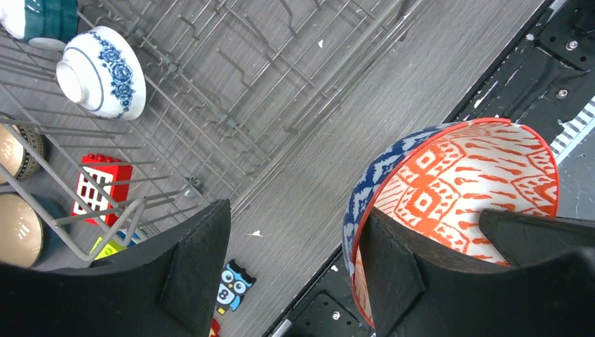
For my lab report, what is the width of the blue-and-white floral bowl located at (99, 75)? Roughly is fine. 9 centimetres.
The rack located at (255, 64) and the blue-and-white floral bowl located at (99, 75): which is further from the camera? The rack.
